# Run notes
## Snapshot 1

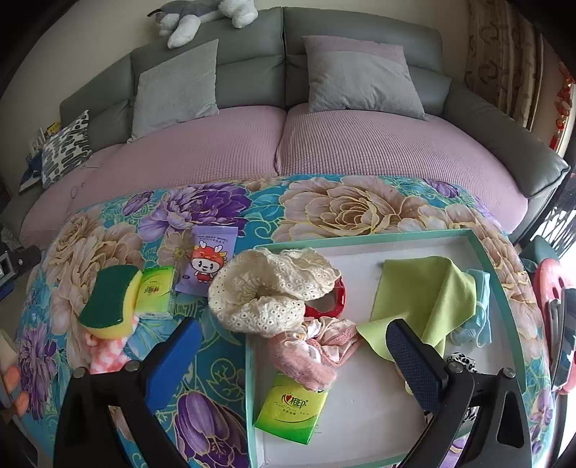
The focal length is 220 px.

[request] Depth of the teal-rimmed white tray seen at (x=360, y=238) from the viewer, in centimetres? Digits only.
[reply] 23.7
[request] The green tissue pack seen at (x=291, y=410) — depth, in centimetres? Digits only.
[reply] 14.6
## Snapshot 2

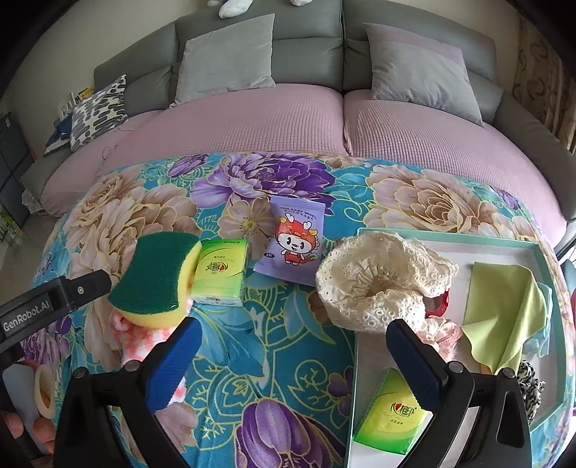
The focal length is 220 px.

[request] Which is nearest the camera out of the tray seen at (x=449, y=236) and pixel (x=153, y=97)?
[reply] tray seen at (x=449, y=236)
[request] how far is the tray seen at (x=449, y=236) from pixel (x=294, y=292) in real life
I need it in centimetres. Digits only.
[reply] 17.1
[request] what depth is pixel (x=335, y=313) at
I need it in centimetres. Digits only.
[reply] 13.5
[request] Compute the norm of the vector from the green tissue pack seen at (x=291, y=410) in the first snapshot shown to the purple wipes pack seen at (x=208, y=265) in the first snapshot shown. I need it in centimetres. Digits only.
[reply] 17.2
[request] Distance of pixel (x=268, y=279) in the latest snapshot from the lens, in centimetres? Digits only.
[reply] 21.0
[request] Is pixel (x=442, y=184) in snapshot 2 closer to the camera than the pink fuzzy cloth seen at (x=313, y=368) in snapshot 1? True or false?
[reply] False
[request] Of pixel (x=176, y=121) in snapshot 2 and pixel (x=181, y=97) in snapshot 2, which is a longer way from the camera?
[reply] pixel (x=181, y=97) in snapshot 2
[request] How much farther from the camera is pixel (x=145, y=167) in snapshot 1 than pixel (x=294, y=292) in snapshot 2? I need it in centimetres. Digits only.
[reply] 25.6
